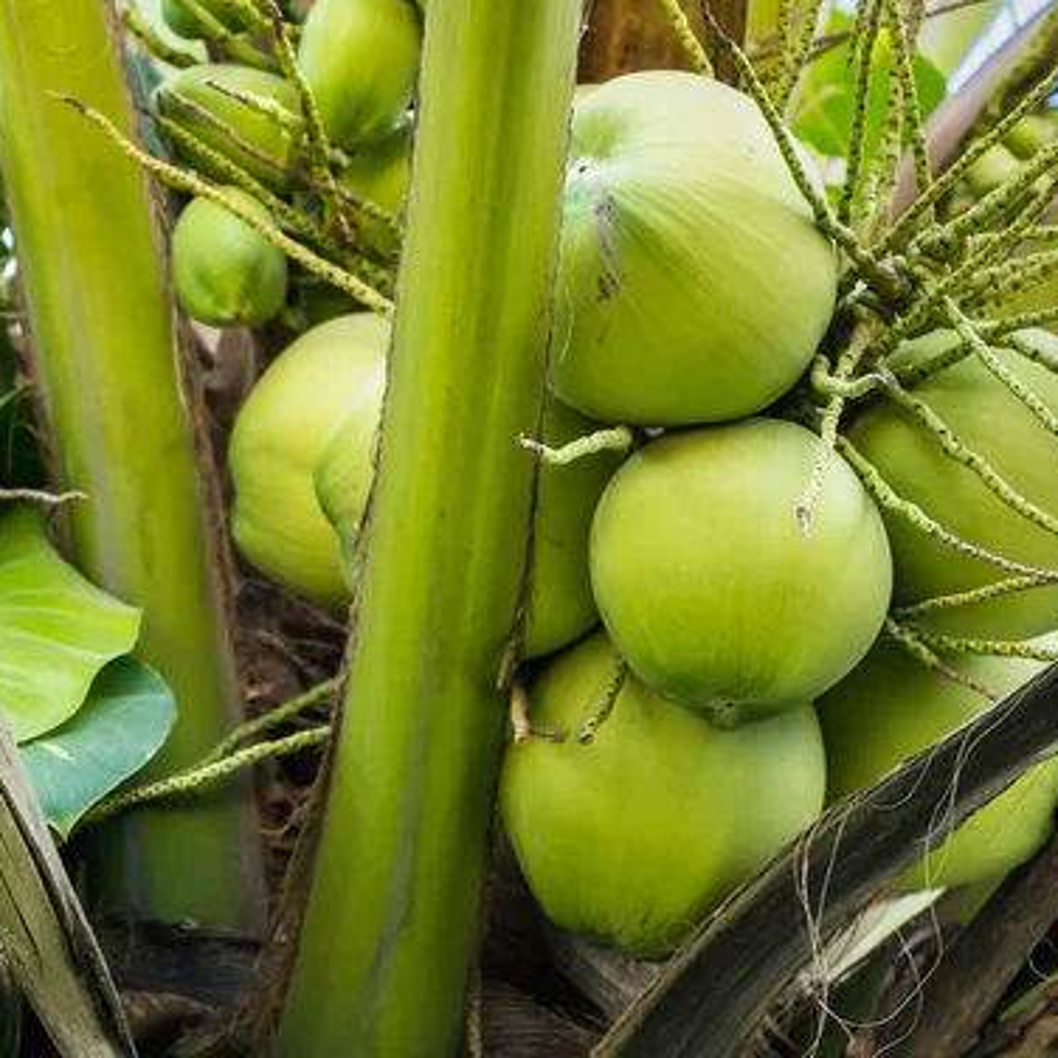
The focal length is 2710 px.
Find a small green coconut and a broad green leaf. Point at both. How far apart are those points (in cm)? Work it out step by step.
Small green coconut: pixel (361, 57), depth ≈ 173.8 cm
Broad green leaf: pixel (37, 623), depth ≈ 168.2 cm
Gap across the image ≈ 40.8 cm
Depth gap = 173.8 − 168.2 = 5.6 cm
Distance = √(gap across the image² + depth gap²) = √(40.8² + 5.6²) = 41.2 cm
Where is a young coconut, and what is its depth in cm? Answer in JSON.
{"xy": [682, 257], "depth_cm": 145.2}
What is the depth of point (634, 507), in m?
1.464
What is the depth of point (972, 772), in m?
1.428
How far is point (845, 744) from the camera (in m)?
1.595
